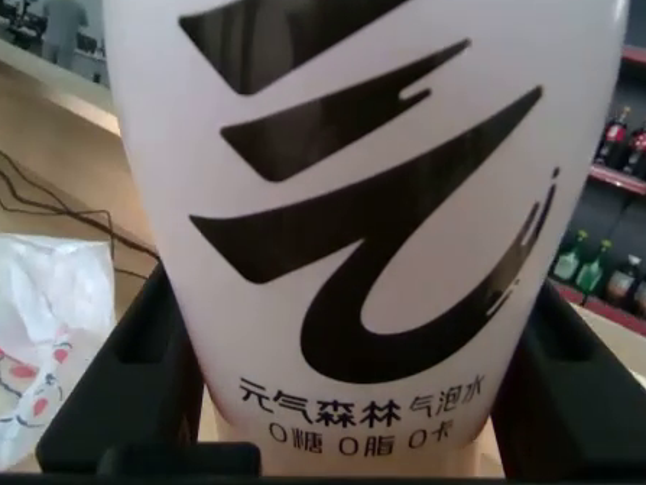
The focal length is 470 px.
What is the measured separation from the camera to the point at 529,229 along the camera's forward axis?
6.2cm

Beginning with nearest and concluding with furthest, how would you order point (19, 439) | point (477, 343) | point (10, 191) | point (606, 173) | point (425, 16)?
point (425, 16), point (477, 343), point (19, 439), point (10, 191), point (606, 173)

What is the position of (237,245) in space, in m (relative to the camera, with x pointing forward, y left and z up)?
(0.060, 0.011, 0.000)

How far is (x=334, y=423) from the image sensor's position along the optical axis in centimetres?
7.5

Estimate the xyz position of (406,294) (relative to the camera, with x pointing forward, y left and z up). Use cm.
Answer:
(6.2, -1.1, -0.7)

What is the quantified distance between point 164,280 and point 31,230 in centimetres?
57.8

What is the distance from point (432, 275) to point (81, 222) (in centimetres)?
67.6

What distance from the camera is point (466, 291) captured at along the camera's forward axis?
0.06 meters

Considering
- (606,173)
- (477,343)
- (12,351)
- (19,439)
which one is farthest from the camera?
(606,173)

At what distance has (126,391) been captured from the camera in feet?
0.24

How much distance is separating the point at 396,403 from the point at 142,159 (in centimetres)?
5.2

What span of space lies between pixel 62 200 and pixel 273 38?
74.8 centimetres

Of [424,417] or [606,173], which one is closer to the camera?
[424,417]

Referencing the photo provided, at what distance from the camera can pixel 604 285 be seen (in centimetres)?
152.2

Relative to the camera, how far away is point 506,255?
6.3cm

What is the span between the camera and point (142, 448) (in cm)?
6.2

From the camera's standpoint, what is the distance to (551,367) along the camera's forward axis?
79 mm

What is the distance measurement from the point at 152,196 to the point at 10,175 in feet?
2.57

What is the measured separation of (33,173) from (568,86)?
85.0cm

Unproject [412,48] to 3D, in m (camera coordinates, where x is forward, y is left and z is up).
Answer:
(0.047, -0.009, 0.019)

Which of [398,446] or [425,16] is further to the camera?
[398,446]

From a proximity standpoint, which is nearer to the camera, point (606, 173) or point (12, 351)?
point (12, 351)

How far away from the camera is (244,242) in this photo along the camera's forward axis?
2.34 inches
